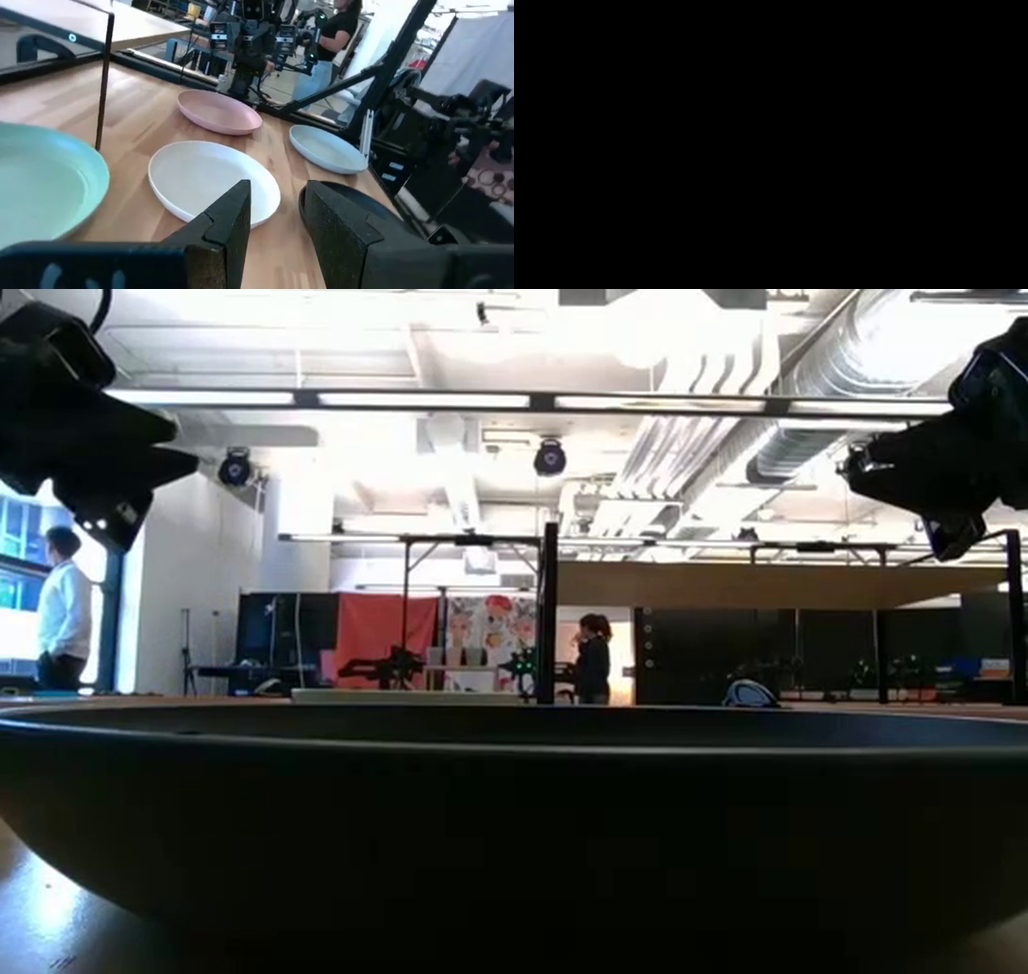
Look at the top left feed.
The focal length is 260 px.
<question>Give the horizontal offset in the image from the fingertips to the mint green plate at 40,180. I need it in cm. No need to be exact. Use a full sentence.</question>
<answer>The left-right offset of the mint green plate at 40,180 with respect to the end effector is 25 cm to the left.</answer>
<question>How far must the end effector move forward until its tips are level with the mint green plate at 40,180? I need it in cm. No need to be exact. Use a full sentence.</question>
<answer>Only counting the approach direction, the mint green plate at 40,180 is forward of the fingertip plane by 15 cm.</answer>
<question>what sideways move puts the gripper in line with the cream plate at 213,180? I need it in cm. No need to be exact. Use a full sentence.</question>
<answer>I need to move sideways to line up with the cream plate at 213,180, and the move is 8 cm to the left.</answer>
